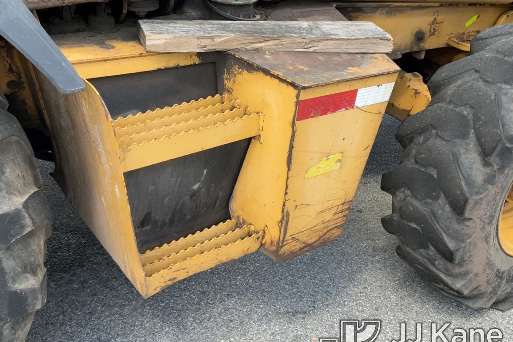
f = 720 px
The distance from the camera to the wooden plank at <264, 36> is 6.4 feet.
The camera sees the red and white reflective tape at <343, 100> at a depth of 6.3 feet.
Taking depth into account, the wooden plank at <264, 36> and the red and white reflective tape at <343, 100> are 0.9 feet apart.
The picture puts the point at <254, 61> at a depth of 6.2 feet.
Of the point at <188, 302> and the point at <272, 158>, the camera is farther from the point at <188, 302>.
